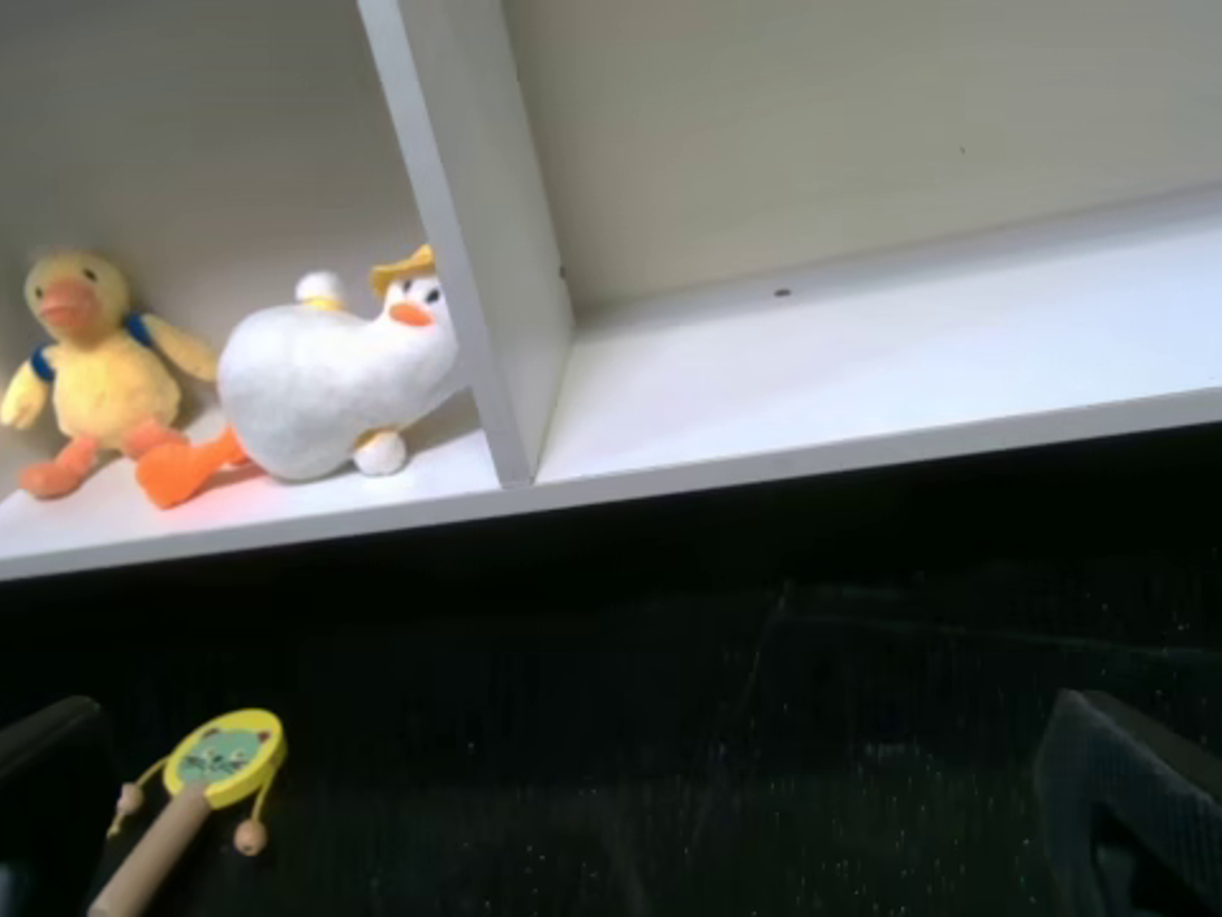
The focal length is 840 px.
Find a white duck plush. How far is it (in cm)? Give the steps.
Location: (332, 378)
Endpoints: (273, 309), (313, 478)
Size in the image = sqrt((313 - 273)^2 + (478 - 309)^2) = 174 px
Real size: about 7.5 cm
Depth = focal length * real size / size in the image = 840 * 7.5 / 174 = 36.2 cm
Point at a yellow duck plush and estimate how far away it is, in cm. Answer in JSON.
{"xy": [100, 368], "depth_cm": 45.0}
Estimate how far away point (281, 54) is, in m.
0.42
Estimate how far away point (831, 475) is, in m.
0.30
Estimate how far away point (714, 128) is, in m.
0.43
